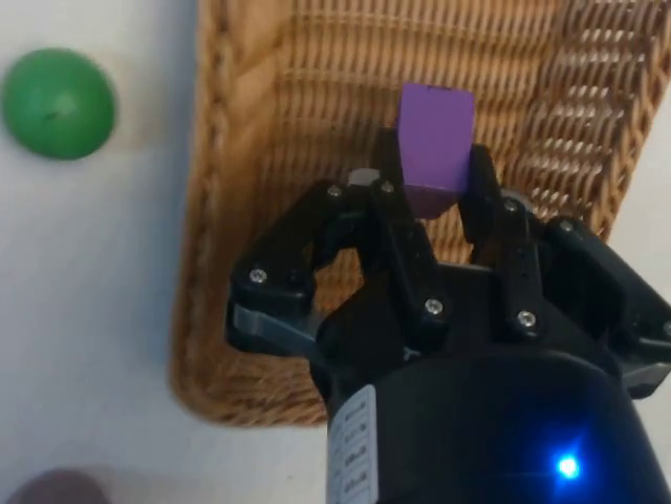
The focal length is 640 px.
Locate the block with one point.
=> [434, 146]
